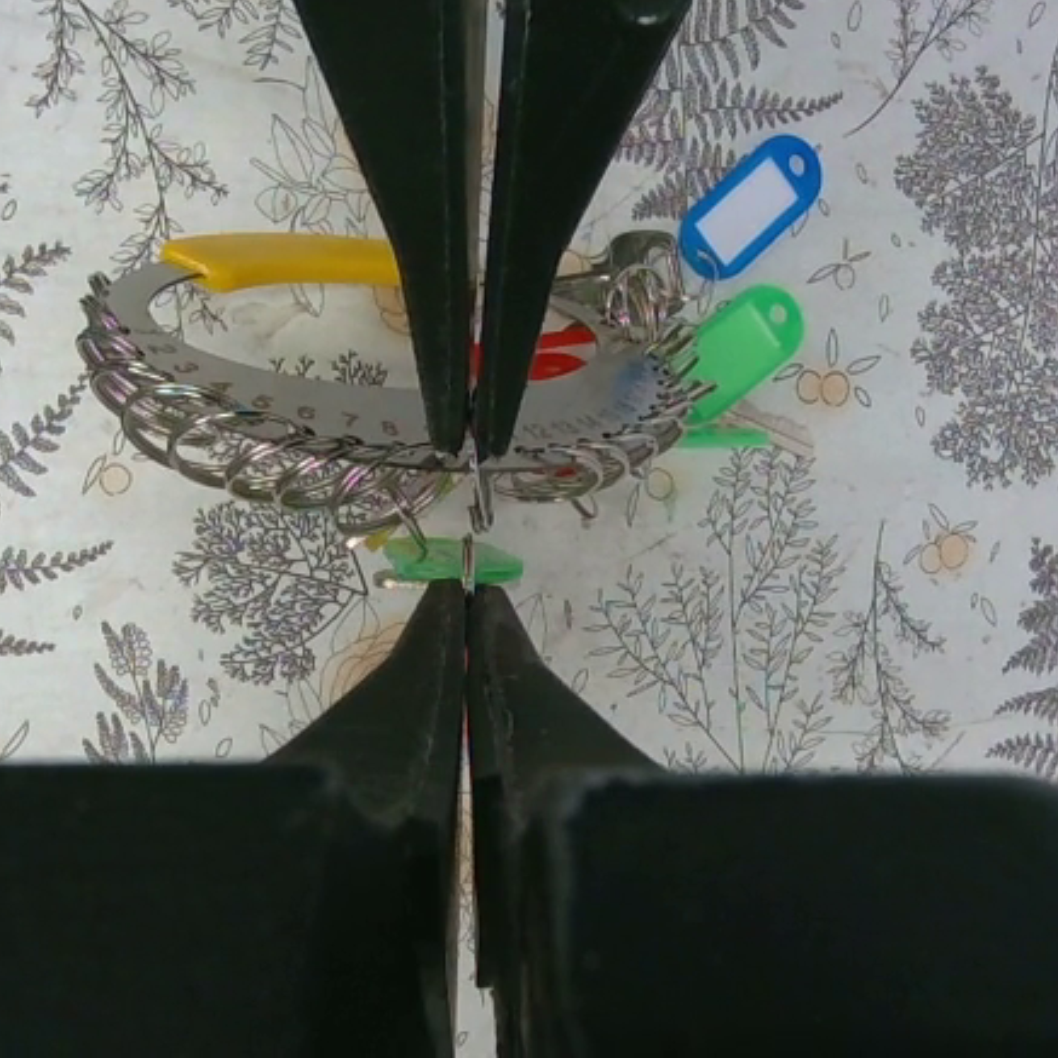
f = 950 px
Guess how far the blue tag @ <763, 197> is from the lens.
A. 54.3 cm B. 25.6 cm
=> B
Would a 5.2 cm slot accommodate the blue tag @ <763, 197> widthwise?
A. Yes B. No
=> A
